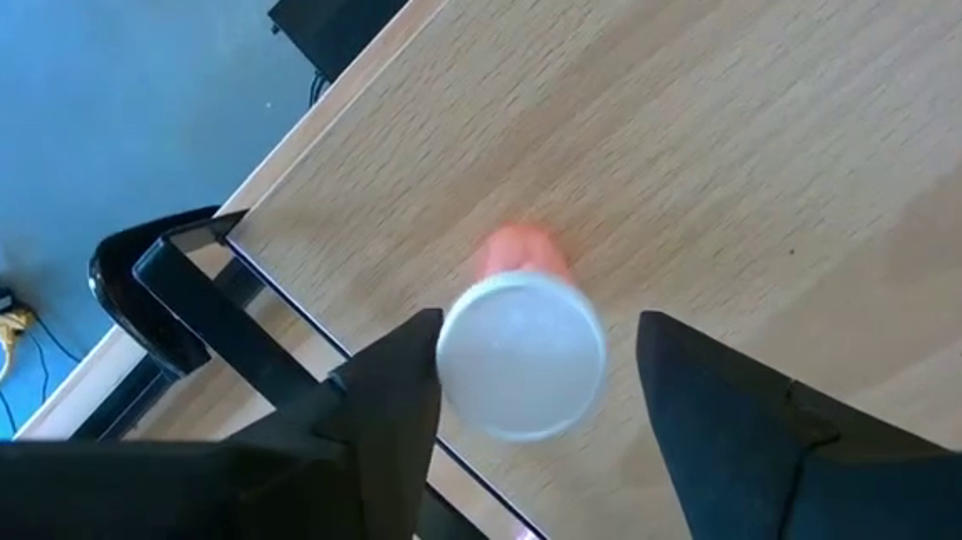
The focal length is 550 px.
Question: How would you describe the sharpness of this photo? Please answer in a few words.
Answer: Slightly soft and blurry

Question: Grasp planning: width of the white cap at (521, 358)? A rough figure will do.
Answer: 25 millimetres.

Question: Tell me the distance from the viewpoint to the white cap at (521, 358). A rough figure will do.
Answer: 80 millimetres.

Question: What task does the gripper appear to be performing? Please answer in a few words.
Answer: Grasping or releasing a capped container

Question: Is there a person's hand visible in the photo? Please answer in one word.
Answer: No

